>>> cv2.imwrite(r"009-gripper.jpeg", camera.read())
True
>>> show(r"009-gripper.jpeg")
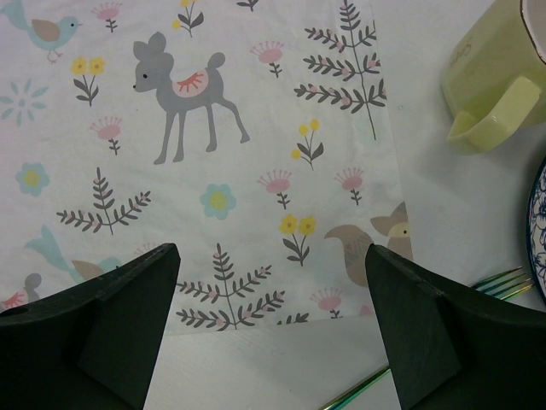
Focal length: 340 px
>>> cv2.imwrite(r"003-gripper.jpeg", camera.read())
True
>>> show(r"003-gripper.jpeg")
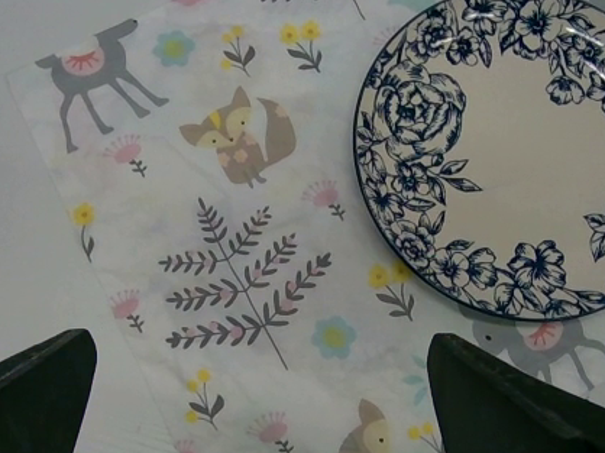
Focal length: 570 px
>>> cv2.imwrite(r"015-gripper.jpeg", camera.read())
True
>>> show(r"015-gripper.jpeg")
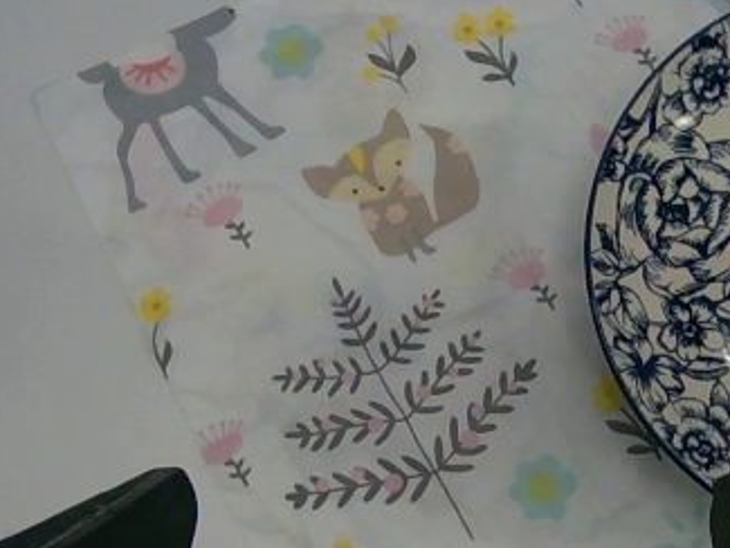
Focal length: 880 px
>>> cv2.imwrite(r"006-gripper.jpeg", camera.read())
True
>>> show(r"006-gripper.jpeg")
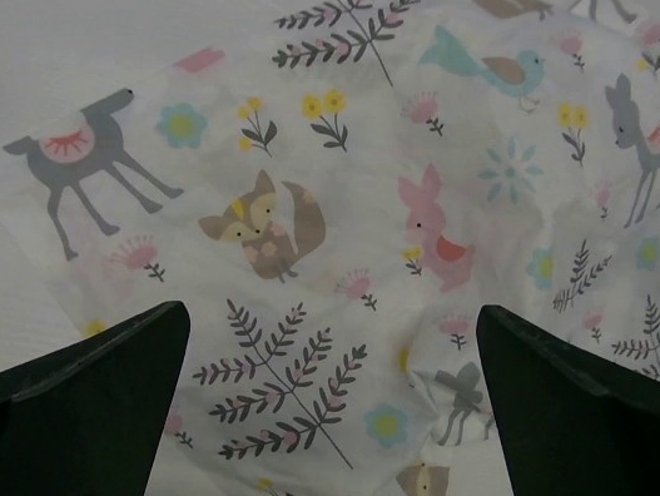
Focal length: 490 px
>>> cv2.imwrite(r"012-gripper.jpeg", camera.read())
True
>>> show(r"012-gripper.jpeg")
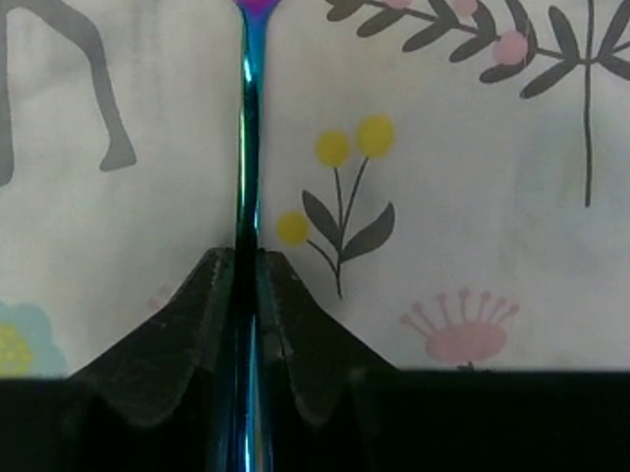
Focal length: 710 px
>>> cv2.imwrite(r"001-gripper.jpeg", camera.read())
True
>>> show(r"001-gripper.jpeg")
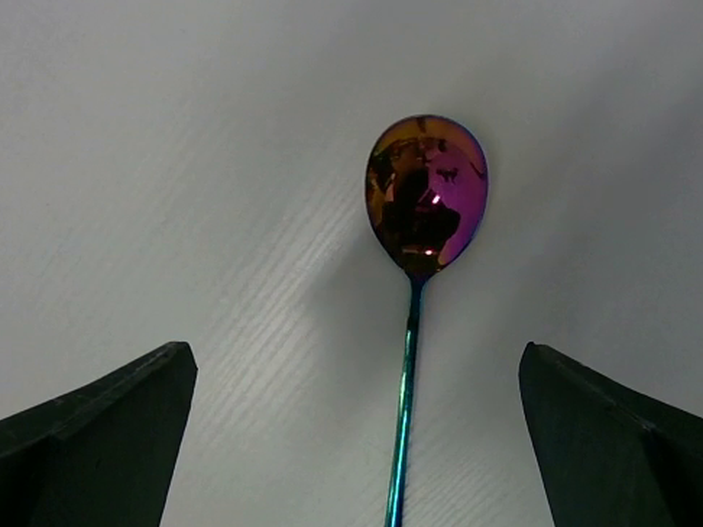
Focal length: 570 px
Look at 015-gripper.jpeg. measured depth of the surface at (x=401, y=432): 34.6cm
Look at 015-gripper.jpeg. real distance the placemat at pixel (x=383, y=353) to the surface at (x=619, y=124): 13.0cm
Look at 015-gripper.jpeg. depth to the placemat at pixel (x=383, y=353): 35.6cm
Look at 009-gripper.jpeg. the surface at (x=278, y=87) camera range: 26.6cm
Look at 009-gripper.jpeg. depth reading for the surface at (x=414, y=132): 26.0cm
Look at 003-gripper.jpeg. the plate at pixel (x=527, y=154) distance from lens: 37.2cm
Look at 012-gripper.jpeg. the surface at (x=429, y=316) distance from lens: 15.7cm
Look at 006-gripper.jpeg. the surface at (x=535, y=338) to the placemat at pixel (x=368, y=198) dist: 20.1cm
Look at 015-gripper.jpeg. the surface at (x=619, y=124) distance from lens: 34.6cm
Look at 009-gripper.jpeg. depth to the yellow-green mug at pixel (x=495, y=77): 17.9cm
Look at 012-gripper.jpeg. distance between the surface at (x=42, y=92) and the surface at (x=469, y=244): 9.3cm
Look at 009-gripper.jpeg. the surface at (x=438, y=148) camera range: 25.8cm
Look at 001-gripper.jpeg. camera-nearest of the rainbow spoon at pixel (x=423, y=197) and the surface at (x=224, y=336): the rainbow spoon at pixel (x=423, y=197)
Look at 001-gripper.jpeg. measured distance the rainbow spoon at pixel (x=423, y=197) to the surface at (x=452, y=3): 7.2cm
